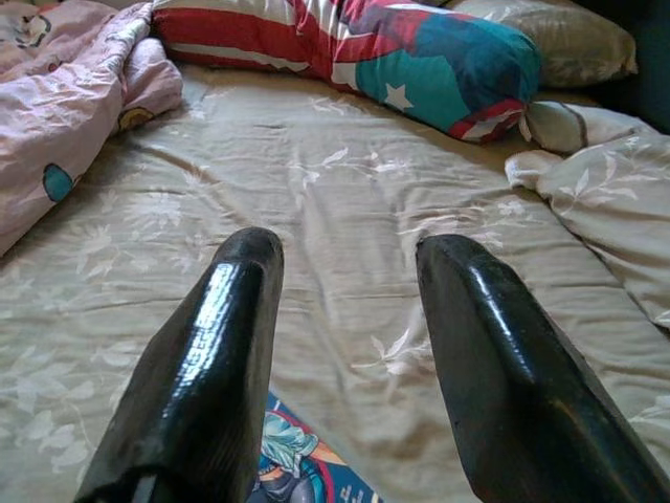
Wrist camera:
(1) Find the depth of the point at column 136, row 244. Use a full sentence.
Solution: The distance from the camera to the point at column 136, row 244 is 54.4 cm.
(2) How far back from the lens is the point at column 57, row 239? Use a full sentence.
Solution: The point at column 57, row 239 appears at a camera distance of 53.9 cm.
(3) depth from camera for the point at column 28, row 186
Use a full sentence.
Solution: The range from the camera to the point at column 28, row 186 is 52.9 cm.
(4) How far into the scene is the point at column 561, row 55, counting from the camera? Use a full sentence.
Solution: The distance from the camera to the point at column 561, row 55 is 88.6 cm.
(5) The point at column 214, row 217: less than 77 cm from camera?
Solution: Yes
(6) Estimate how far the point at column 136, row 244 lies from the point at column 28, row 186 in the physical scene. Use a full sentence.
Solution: Taking depth into account, the point at column 28, row 186 and the point at column 136, row 244 are 15.2 cm apart.
